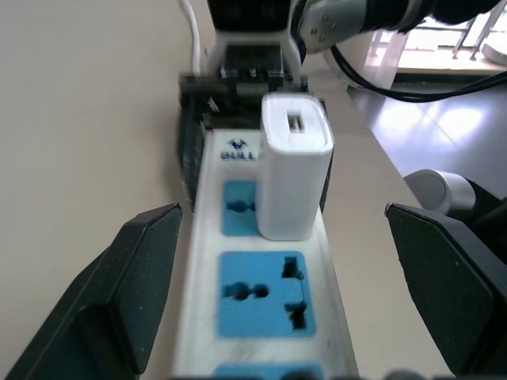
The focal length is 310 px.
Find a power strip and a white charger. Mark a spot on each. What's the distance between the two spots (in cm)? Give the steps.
Power strip: pixel (263, 316), depth ≈ 9.9 cm
White charger: pixel (296, 150), depth ≈ 10.0 cm
Offset in the image plane ≈ 5.4 cm
Depth offset = 10.0 − 9.9 = 0.1 cm
Distance = √(offset in the image plane² + depth offset²) = √(5.4² + 0.1²) = 5.4 cm
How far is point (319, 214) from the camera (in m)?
0.133
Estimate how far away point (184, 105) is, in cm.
20.0
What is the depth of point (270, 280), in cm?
10.8
